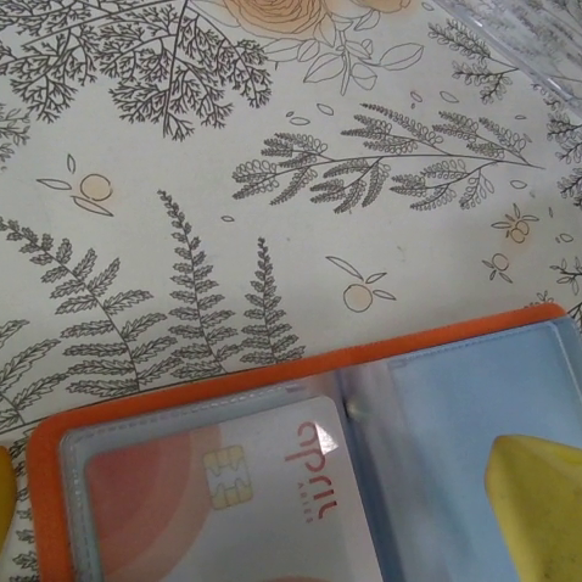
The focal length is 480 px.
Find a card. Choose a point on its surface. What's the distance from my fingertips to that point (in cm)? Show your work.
Where the fingertips would meet: pixel (249, 464), depth ≈ 9.4 cm
Card: pixel (242, 499), depth ≈ 9.8 cm
Ahead = object depth − fingertip depth = 9.8 − 9.4 = 0.4 cm
Right of the fingertips ≈ -0.1 cm
Down from the fingertips ≈ 0.9 cm
Distance = √(ahead² + right² + down²) = √(0.4² + (-0.1)² + 0.9²) = 1.0 cm
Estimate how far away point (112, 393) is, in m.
0.11
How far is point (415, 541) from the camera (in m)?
0.10
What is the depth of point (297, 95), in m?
0.14
